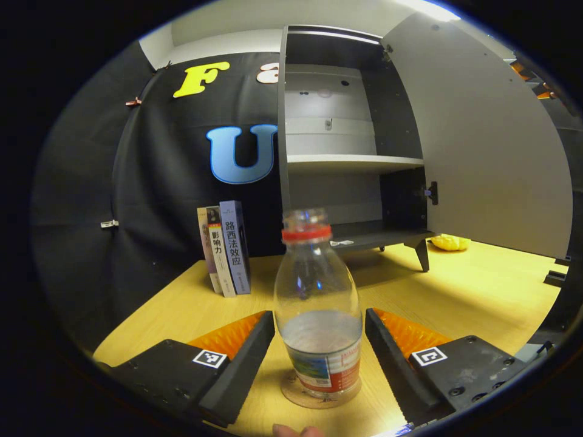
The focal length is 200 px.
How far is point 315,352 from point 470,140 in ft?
1.493

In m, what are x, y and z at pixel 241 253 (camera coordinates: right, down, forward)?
(-0.128, 0.098, 0.471)

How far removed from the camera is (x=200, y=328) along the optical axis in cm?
30.5

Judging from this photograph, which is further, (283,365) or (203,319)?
(203,319)

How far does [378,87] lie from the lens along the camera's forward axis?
528 millimetres

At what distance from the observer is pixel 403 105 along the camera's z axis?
0.420 meters

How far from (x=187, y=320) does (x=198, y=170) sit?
2.205 ft

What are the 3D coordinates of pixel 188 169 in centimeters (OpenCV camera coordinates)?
(-46.3, -24.3, 75.4)

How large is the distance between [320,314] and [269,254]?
0.741 m

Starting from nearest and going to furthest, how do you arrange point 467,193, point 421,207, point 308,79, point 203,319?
1. point 467,193
2. point 203,319
3. point 421,207
4. point 308,79

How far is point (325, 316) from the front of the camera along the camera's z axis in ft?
0.376

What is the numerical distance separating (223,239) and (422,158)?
552mm

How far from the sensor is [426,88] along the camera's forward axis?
0.293 metres

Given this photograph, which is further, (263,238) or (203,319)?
(263,238)

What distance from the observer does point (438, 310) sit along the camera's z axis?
0.852 feet

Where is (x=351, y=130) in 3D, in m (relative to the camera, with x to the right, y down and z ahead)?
(0.222, -0.390, 0.652)

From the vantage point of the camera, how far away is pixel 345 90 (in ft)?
2.075

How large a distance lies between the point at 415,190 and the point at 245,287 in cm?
54.9

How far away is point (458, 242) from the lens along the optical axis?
51.5 centimetres

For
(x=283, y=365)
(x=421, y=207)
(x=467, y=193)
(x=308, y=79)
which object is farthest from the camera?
(x=308, y=79)

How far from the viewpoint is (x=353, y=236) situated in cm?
48.2

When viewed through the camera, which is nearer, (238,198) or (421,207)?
(421,207)

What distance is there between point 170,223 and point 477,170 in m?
1.057
